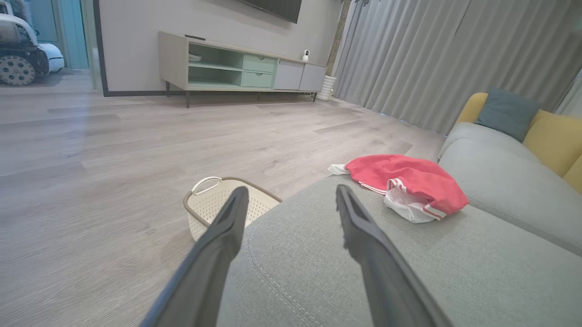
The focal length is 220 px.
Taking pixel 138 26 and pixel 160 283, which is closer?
pixel 160 283

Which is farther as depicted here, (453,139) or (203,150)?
(453,139)

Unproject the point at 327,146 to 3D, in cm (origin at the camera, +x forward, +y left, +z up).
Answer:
(170.7, -28.0, 20.9)

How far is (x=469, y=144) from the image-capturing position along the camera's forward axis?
1.217 metres

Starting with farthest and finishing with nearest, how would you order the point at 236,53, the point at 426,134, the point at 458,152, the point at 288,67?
the point at 426,134 → the point at 288,67 → the point at 236,53 → the point at 458,152

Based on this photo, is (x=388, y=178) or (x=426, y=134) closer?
(x=388, y=178)

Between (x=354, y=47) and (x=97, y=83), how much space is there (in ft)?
11.840

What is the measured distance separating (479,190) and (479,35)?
3401mm

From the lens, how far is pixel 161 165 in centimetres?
100.9

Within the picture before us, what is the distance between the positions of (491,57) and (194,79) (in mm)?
3624

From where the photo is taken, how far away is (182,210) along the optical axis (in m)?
0.796

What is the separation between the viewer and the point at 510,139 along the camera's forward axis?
182.0 centimetres

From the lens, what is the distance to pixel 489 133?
5.777 ft

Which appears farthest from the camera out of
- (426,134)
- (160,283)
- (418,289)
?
(426,134)

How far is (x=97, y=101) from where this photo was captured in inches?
59.48

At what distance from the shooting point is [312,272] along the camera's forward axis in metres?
0.266

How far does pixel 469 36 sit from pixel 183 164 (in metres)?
3.826

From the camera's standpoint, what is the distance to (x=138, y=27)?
1.575 meters

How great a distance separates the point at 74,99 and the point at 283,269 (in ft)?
6.637

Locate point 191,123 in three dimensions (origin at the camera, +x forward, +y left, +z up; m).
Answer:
(1.519, 0.686, 0.345)

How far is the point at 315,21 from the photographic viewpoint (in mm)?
2893

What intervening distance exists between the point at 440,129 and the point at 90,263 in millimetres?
4021

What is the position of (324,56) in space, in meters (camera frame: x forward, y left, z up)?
(3.400, -0.513, 1.807)
